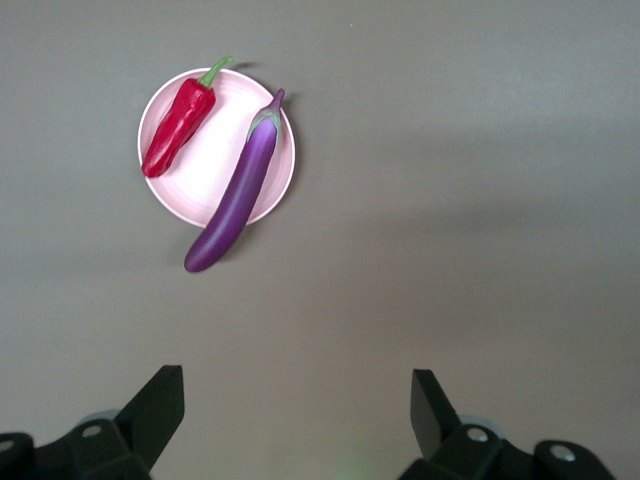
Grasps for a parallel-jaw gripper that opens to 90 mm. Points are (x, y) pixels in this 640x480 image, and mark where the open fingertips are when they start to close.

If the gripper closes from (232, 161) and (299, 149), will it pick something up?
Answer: Yes

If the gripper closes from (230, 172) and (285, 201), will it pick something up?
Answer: Yes

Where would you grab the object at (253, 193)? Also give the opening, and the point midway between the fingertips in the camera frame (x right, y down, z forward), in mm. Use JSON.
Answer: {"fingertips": [[221, 184], [255, 224]], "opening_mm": 66, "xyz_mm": [-108, -50, 496]}

